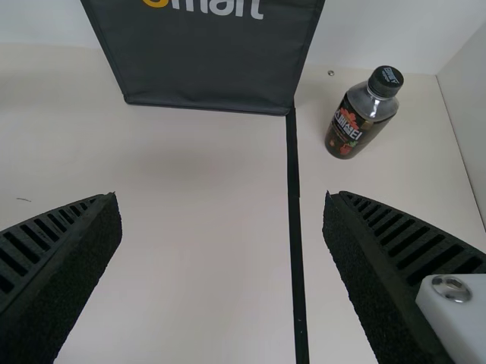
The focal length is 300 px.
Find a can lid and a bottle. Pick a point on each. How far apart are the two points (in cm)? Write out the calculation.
Can lid: pixel (385, 83), depth: about 36.7 cm
Bottle: pixel (368, 105), depth: about 39.5 cm
Offset in the image plane: about 2.3 cm
Depth offset = 39.5 - 36.7 = 2.8 cm
Distance = sqrt(offset in the image plane^2 + depth offset^2) = sqrt(2.3^2 + 2.8^2) = 3.6 cm
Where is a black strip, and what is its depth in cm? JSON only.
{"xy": [292, 157], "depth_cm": 50.2}
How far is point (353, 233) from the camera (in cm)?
8.8
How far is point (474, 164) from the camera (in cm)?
50.2
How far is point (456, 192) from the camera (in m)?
0.495
